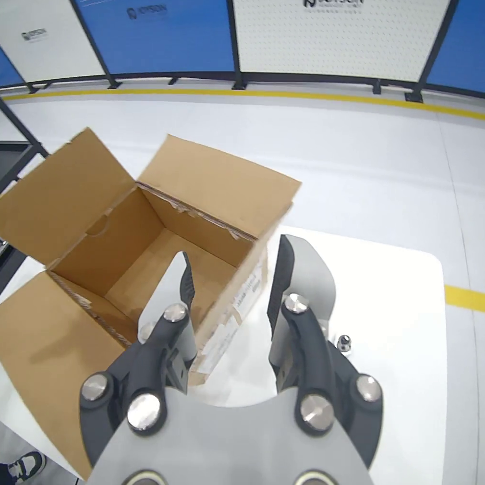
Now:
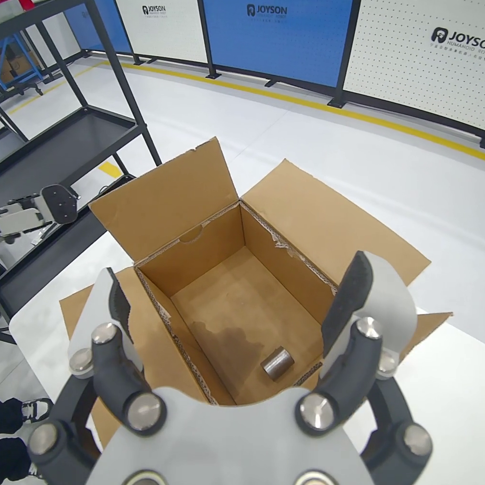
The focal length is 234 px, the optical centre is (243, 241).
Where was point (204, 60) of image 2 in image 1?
[101, 72]
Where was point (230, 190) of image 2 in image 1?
[122, 174]
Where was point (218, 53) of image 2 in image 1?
[112, 61]
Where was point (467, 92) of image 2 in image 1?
[348, 47]
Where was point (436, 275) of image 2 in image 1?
[361, 212]
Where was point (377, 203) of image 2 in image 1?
[298, 166]
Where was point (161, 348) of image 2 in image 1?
[84, 328]
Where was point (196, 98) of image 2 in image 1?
[102, 112]
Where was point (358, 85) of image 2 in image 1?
[253, 64]
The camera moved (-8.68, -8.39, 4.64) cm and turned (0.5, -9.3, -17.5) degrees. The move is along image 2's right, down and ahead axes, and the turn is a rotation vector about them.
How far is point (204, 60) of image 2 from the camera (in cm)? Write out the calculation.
In image 1: (101, 72)
Lens distortion: too large to triangulate
Depth ≈ 246.9 cm
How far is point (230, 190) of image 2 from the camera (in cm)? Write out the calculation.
In image 1: (122, 174)
Lens distortion: small
Without the rotation = (122, 174) rotated by (-0.5, 9.3, 17.5) degrees = (190, 154)
Shift in x = 190 − 230 = -40 px
Pixels from centre = 190 − 243 = -53 px
Depth = (focal length × move right − pixels from centre × move ahead) / shift = (234 × (-8.68) − (-53) × 4.64) / (-40) = (-2031.12 − (-245.92)) / (-40) = -1785.2 / (-40) = 44.6 cm
